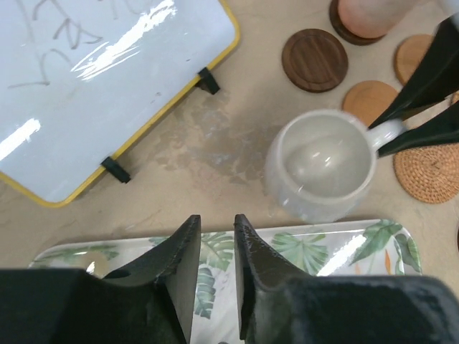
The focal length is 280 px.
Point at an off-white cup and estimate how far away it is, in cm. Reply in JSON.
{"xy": [320, 165], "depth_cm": 27.1}
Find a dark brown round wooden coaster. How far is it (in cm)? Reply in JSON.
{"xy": [314, 56], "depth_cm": 36.6}
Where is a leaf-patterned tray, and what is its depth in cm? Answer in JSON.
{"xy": [371, 246], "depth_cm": 34.0}
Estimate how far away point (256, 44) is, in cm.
36.8
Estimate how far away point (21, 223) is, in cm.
31.5
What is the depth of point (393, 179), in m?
0.359
